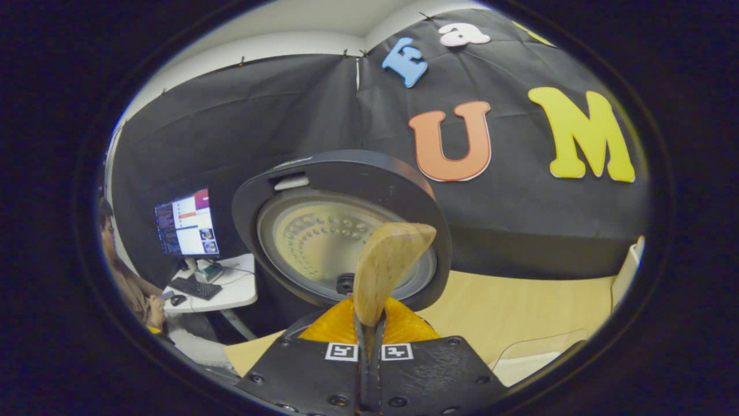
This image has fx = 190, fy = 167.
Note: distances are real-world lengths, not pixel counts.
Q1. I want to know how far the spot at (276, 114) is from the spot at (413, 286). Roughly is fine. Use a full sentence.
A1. In the real scene, the spot at (276, 114) and the spot at (413, 286) are separated by 95 centimetres, point to point.

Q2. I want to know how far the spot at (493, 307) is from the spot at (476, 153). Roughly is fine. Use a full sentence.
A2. In the real scene, the spot at (493, 307) and the spot at (476, 153) are separated by 52 centimetres, point to point.

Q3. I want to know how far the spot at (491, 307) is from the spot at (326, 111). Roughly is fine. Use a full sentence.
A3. In the real scene, the spot at (491, 307) and the spot at (326, 111) are separated by 115 centimetres, point to point.

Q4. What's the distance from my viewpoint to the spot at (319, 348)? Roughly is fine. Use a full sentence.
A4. The spot at (319, 348) is at a depth of 6 centimetres.

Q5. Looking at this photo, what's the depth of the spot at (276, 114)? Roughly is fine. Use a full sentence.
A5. In this image, the depth of the spot at (276, 114) is roughly 67 centimetres.

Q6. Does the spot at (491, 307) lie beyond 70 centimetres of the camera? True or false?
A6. false

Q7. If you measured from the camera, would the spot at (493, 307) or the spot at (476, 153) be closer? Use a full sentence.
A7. Between the spot at (493, 307) and the spot at (476, 153), the lens is nearest to the spot at (493, 307).

